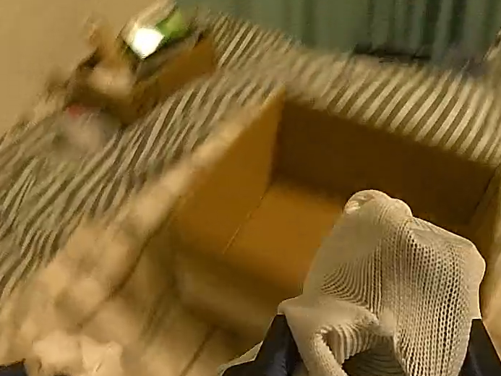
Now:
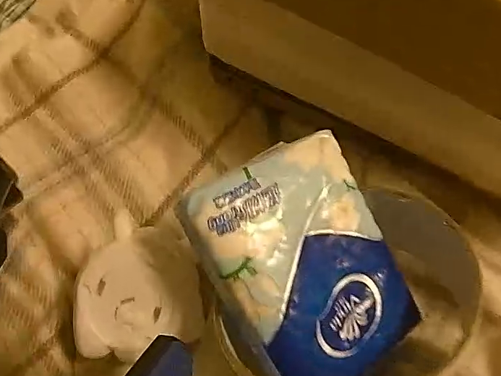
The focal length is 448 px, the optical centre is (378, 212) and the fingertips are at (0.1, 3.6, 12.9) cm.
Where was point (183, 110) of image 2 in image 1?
[175, 331]
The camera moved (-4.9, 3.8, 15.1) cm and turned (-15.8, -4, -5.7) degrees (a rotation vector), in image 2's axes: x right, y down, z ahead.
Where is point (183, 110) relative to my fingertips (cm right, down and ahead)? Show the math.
Match in image 1: (175, 331)
Lens distortion: too large to triangulate
Depth by eye ≈ 20.4 cm
Right of the camera ≈ -9.7 cm
Down from the camera ≈ -5.1 cm
Offset = (right, down, depth) - fingertips = (-9.7, -5.1, 20.4) - (0.1, 3.6, 12.9) = (-9.8, -8.7, 7.5) cm
Between the fingers? no
